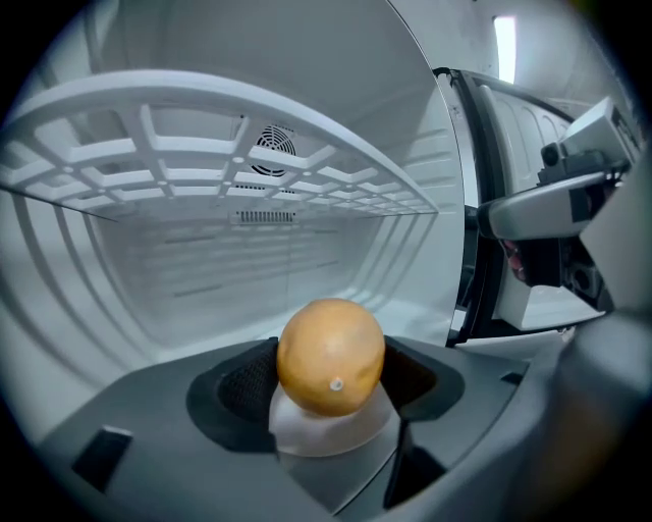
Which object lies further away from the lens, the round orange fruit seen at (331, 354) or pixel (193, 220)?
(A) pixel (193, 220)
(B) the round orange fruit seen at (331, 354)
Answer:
A
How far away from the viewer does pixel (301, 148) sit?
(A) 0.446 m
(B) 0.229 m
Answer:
B
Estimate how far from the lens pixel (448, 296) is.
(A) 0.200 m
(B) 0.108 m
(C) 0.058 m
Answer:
A
